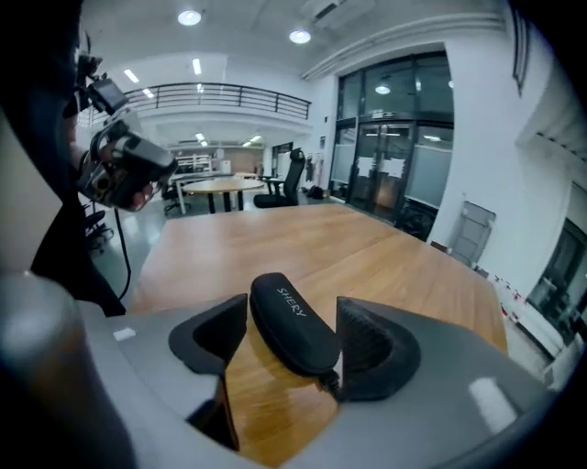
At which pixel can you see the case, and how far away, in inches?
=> 293,321, 5.5 inches
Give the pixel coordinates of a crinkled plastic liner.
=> Not in this picture
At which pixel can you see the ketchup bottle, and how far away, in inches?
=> Not found
